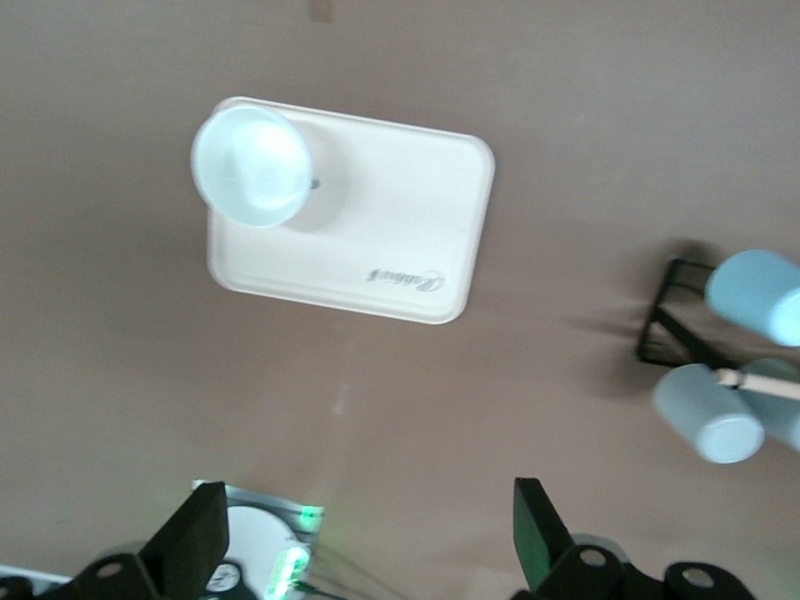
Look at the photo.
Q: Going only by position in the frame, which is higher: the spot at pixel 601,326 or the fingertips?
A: In the frame, the spot at pixel 601,326 appears higher than the fingertips.
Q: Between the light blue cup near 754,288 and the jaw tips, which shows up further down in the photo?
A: In the photo, the jaw tips appear further down.
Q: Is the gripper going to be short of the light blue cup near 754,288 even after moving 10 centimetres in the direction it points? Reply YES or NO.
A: YES.
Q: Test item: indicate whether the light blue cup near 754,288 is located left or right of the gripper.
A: Right, no doubt.
